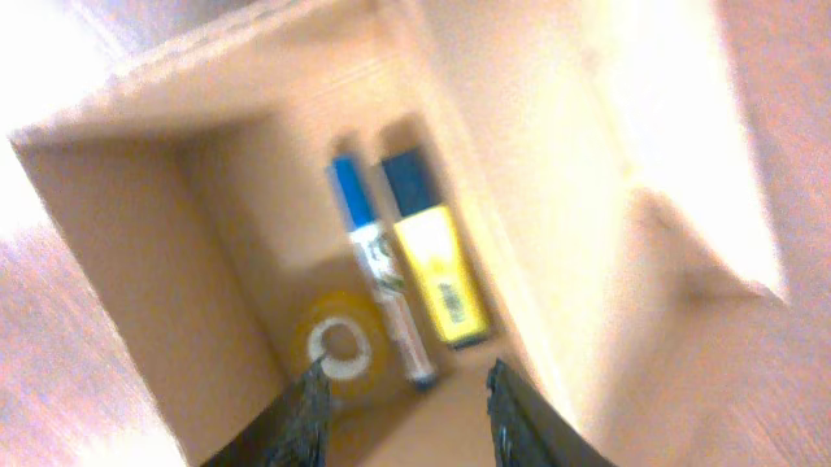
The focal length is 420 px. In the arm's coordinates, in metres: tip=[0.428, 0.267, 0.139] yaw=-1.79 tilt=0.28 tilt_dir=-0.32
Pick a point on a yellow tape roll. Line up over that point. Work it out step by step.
Yellow tape roll: pixel (344, 315)
Spot straight below the gripper: (405, 255)
Offset right in the image: about -0.034 m
Offset up in the image: about -0.032 m
Image right, in the arm's axes = (cos(yaw), sin(yaw)) = (cos(-1.79), sin(-1.79)) = (-0.217, -0.976)
Image up, in the arm's axes = (-sin(yaw), cos(yaw)) = (0.976, -0.217)
Move = offset right * image right + offset up * image up = -0.034 * (-0.217, -0.976) + (-0.032) * (0.976, -0.217) = (-0.024, 0.040) m
Goal = tip + move = (0.428, 0.267) + (-0.024, 0.040) = (0.404, 0.307) m
Length of the move = sqrt((-0.024)^2 + 0.040^2) = 0.047 m
Already lined up (within 0.02 m)? 0.047 >= 0.02, so no
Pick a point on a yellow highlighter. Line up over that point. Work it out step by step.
Yellow highlighter: pixel (425, 228)
Spot straight below the gripper: (405, 255)
Offset right in the image: about 0.011 m
Offset up in the image: about 0.017 m
Image right, in the arm's axes = (cos(yaw), sin(yaw)) = (cos(-1.79), sin(-1.79)) = (-0.217, -0.976)
Image up, in the arm's axes = (-sin(yaw), cos(yaw)) = (0.976, -0.217)
Move = offset right * image right + offset up * image up = 0.011 * (-0.217, -0.976) + 0.017 * (0.976, -0.217) = (0.014, -0.014) m
Goal = tip + move = (0.428, 0.267) + (0.014, -0.014) = (0.442, 0.253) m
Length of the move = sqrt(0.014^2 + (-0.014)^2) = 0.01980 m
Already lined up (within 0.02 m)? 0.01980 < 0.02, so yes
